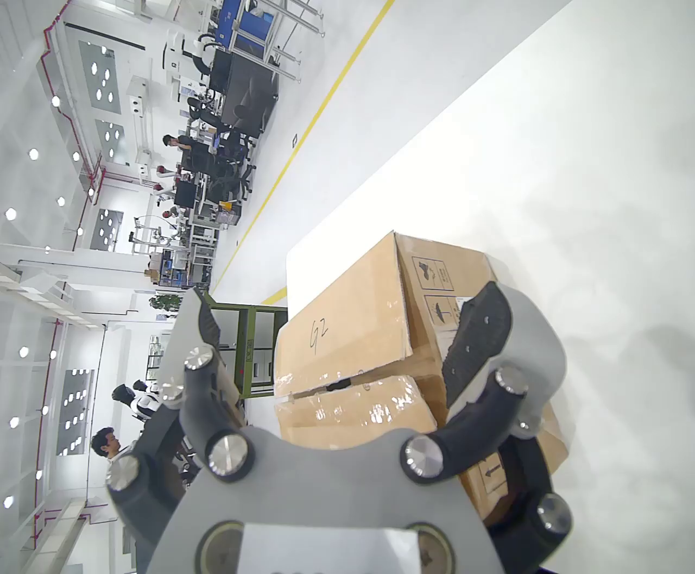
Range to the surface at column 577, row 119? around 10 inches
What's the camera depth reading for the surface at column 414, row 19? around 56 inches
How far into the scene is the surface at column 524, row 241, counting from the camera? around 11 inches
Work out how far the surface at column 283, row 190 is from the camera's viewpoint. around 117 inches
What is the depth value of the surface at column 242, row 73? around 128 inches
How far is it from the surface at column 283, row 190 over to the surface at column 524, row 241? around 117 inches
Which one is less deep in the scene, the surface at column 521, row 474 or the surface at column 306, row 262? the surface at column 521, row 474
